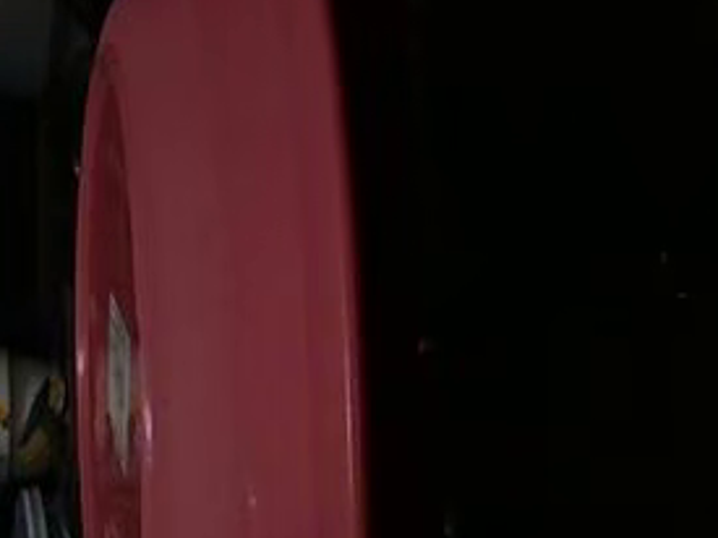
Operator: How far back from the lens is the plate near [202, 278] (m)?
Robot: It's about 0.145 m away.
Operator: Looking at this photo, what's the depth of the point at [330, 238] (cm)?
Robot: 11.7 cm from the camera.
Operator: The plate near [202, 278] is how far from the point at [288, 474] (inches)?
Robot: 1.6 in
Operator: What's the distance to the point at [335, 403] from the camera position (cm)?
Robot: About 10.6 cm.
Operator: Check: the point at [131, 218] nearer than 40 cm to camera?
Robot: Yep
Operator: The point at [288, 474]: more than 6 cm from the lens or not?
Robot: Yep
